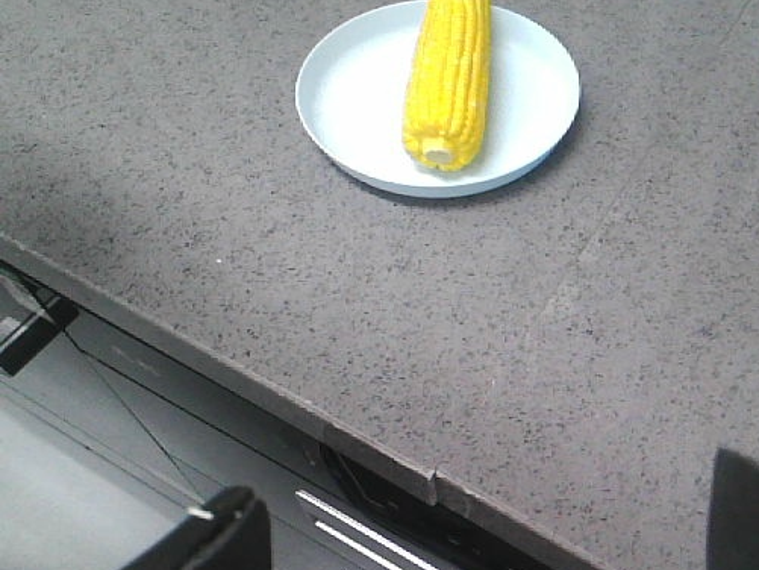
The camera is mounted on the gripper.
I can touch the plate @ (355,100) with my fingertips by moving 9.0 cm left, 3.9 cm up and 42.5 cm forward.
